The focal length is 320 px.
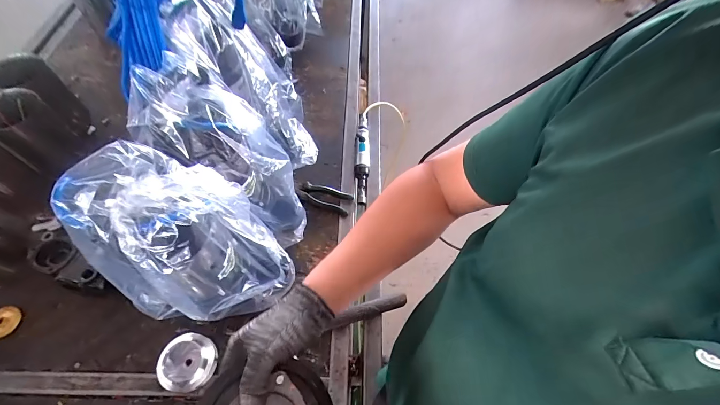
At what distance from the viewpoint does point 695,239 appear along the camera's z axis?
172mm

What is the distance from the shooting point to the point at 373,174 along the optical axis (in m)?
0.83

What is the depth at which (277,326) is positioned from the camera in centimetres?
35.1

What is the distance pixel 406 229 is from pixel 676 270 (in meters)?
0.27

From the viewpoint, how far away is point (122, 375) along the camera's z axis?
0.59 m

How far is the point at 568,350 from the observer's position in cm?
21.1

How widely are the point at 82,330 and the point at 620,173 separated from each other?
866 millimetres

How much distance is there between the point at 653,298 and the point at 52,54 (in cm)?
154.2

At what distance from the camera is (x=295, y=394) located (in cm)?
34.7

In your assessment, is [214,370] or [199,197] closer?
[199,197]

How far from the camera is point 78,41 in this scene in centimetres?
102.4

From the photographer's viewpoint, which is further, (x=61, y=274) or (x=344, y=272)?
(x=61, y=274)

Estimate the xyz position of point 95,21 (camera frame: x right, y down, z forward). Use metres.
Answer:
(-0.827, -0.566, 1.011)

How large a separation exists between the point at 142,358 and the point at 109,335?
0.09 meters

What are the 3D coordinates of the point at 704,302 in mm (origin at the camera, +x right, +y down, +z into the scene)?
(166, 48, 156)

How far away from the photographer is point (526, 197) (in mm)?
269

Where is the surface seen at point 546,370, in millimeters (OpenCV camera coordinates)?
(131, 118, 227)

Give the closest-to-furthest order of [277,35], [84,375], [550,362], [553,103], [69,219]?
1. [550,362]
2. [553,103]
3. [69,219]
4. [84,375]
5. [277,35]

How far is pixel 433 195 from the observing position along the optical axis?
16.44 inches

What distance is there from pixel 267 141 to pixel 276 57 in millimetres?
444

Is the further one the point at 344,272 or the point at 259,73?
the point at 259,73

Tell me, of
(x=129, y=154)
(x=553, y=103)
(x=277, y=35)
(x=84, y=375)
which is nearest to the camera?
(x=553, y=103)

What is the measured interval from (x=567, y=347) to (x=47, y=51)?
1.57 meters
